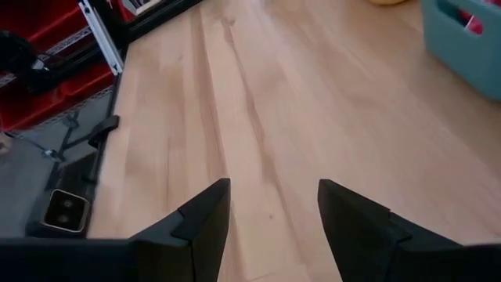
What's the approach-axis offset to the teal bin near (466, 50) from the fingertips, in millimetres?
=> 99 millimetres.
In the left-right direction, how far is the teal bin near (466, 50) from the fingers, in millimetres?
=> Right by 145 millimetres.
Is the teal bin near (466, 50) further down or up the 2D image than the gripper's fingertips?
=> Up.
